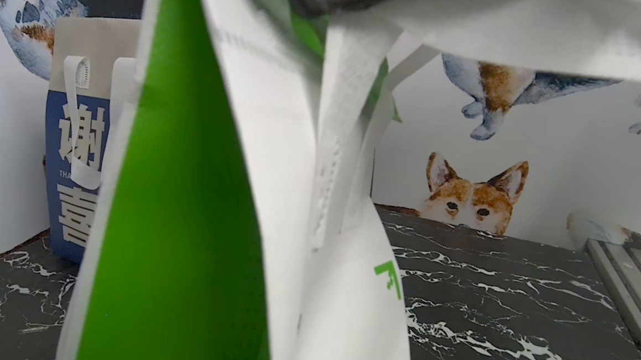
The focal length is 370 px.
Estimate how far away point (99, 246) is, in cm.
7.8
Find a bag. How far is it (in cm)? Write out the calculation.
Position in the image: (94, 42)
Edge pixels: (55, 252), (99, 18)
Apparent size = √((99 − 55)² + (252 − 18)²) = 238 px
Actual size ≈ 25.6 cm
Distance from the camera = focal length × actual size / apparent size = 370 × 25.6 / 238 = 39.8 cm
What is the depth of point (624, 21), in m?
0.081
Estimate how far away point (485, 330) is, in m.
0.376
